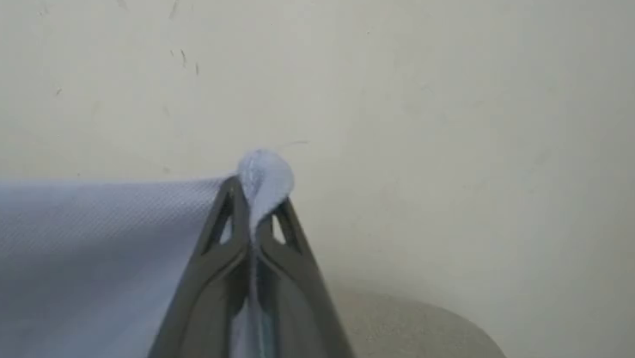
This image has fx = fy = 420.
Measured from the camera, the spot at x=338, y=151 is 0.540 m away.
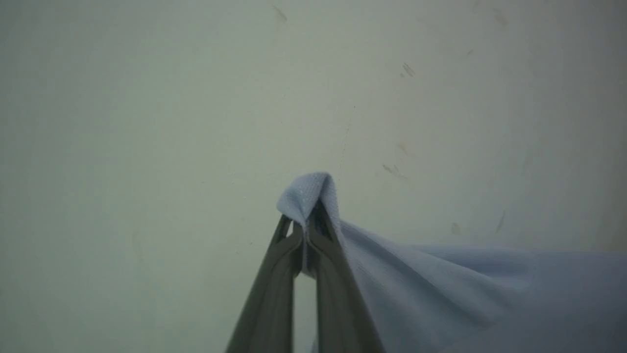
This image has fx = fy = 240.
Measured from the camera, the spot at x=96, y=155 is 0.195 m away.
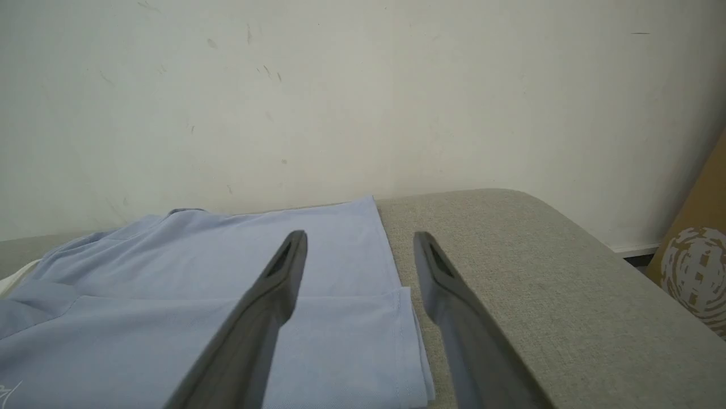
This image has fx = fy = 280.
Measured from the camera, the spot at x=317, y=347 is 0.225 m away.
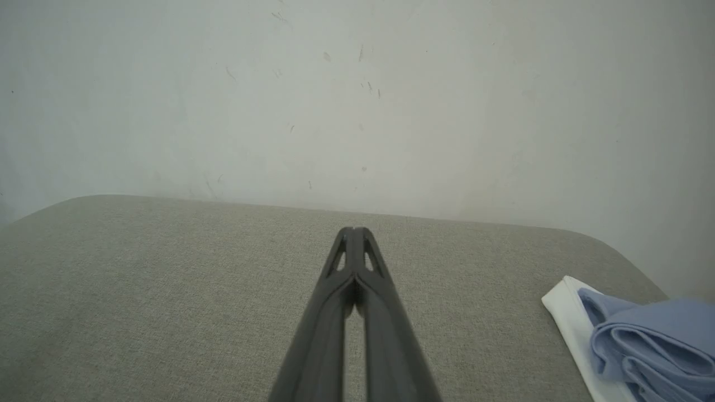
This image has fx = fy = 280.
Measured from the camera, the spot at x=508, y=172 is 0.541 m away.
